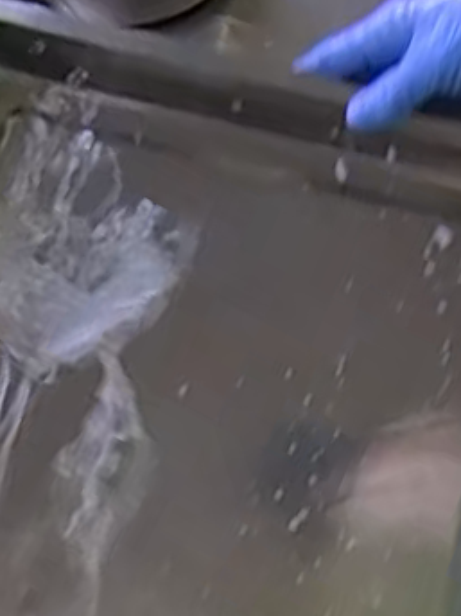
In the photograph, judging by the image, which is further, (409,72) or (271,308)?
(271,308)

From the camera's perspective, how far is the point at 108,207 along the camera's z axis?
0.58 meters

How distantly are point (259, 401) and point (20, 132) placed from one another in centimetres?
20.4

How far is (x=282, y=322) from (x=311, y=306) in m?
0.02

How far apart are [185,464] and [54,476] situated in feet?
0.22

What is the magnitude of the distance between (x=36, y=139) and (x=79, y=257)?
0.07 m

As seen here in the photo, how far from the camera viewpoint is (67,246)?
58.5 centimetres

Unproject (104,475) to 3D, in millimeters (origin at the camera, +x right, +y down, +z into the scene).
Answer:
(-64, 84, 562)

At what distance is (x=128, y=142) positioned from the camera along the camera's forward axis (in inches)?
23.64

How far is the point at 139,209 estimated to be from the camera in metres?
0.58

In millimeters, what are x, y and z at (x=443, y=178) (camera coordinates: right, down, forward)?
(122, -73, 580)

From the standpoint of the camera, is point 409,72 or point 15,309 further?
point 15,309

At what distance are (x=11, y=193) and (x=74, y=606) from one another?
219mm

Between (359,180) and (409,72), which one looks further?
(359,180)

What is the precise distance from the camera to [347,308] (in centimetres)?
57.7

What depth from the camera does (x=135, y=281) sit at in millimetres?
579

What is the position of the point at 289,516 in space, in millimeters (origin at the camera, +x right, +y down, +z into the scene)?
(32, 107, 563)

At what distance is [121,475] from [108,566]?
0.145 ft

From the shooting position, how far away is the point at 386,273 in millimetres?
579

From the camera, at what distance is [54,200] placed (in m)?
0.59

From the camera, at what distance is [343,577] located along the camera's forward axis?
21.88 inches
